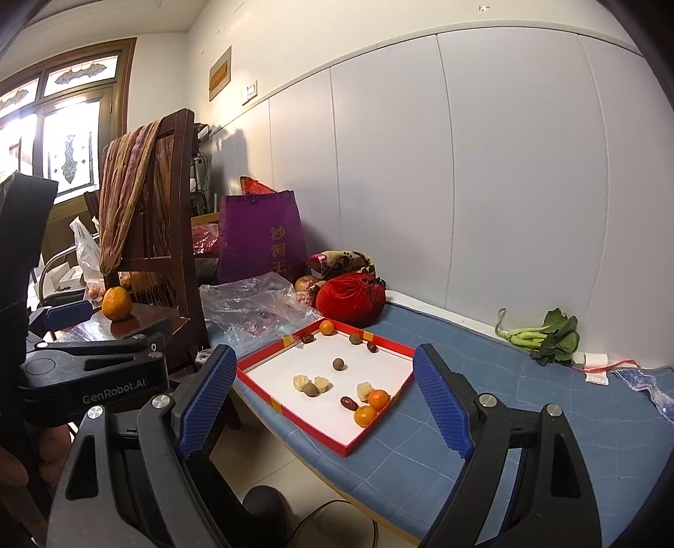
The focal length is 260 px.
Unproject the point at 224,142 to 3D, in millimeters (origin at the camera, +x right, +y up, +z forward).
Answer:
(-598, 812, 1342)

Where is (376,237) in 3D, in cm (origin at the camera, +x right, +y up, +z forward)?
(16.1, 11.4, 76.3)

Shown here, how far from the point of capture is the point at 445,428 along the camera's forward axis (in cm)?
7.8

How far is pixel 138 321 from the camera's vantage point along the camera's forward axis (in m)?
0.512

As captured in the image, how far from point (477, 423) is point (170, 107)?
118.63 inches

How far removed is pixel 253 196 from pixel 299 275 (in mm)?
289

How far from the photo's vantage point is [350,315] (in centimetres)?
60.3

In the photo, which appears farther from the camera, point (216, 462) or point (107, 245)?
point (216, 462)

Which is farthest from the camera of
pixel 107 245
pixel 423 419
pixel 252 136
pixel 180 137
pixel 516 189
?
pixel 252 136

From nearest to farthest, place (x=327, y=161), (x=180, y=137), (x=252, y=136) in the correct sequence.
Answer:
(x=180, y=137), (x=327, y=161), (x=252, y=136)

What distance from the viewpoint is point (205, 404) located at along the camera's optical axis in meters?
0.081

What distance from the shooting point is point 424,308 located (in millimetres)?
653

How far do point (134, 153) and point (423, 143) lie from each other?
74.6 centimetres

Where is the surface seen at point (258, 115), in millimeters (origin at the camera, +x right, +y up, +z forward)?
(-303, 755, 1026)

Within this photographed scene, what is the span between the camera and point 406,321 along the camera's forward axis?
62.0 centimetres

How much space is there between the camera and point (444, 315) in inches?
24.24

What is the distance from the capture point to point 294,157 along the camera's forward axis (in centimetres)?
92.9

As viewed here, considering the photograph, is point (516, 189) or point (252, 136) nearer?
point (516, 189)

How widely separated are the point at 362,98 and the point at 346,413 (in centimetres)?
78.9

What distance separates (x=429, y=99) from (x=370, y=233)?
0.435 meters

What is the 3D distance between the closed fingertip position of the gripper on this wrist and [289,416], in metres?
0.292

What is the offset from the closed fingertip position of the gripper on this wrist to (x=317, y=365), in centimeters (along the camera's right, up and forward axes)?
(-1.2, -14.1, 36.2)

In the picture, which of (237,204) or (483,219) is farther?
(237,204)

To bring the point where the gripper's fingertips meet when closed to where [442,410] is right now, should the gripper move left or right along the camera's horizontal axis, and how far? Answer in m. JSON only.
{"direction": "right", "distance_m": 0.046}

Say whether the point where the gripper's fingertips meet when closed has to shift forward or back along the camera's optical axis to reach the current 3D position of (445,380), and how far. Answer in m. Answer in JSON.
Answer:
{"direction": "back", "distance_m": 0.041}

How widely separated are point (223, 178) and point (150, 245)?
1.095 metres

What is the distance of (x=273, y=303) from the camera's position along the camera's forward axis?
2.021ft
